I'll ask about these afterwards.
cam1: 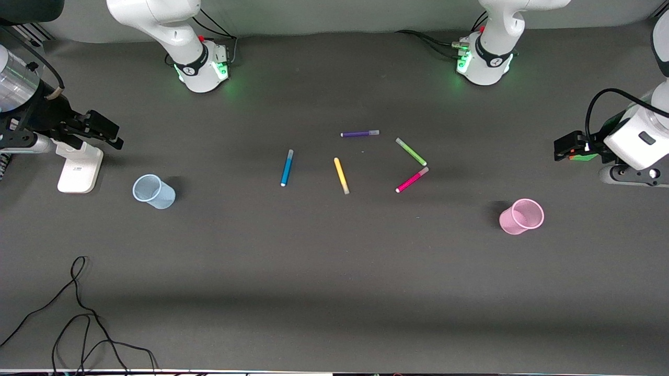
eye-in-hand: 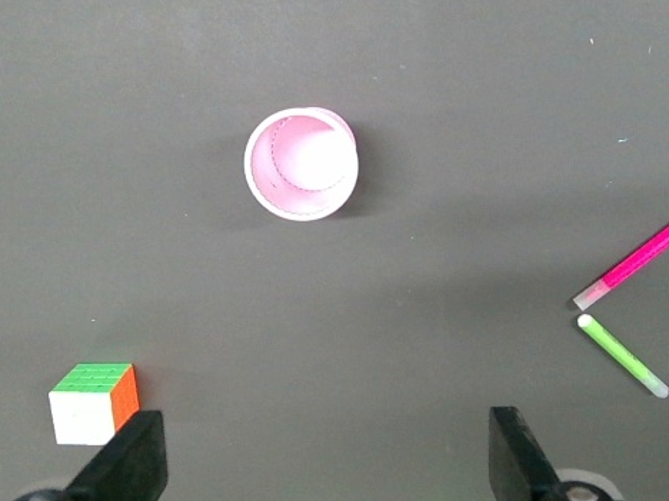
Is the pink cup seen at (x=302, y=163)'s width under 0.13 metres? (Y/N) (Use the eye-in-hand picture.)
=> Y.
